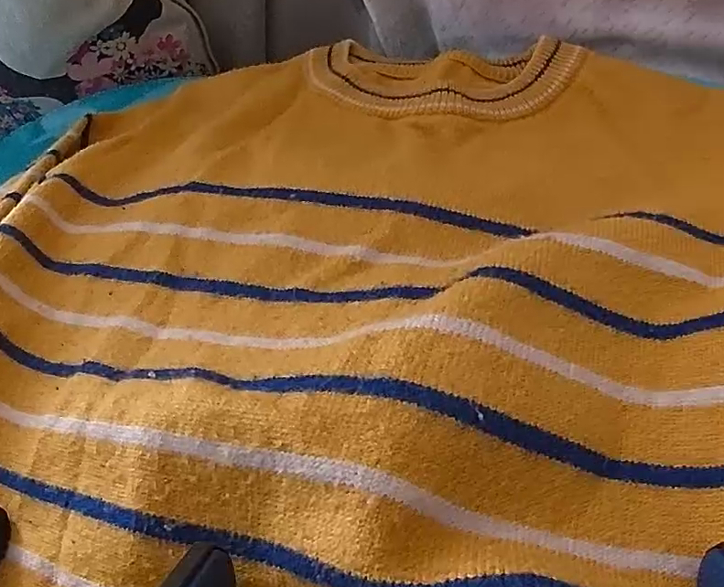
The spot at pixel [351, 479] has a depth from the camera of 10.2 cm.
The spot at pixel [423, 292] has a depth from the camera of 15.0 cm.
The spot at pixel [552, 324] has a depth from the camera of 13.0 cm.
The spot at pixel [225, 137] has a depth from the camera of 24.0 cm.
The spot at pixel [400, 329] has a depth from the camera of 12.9 cm.
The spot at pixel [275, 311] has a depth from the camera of 16.5 cm.
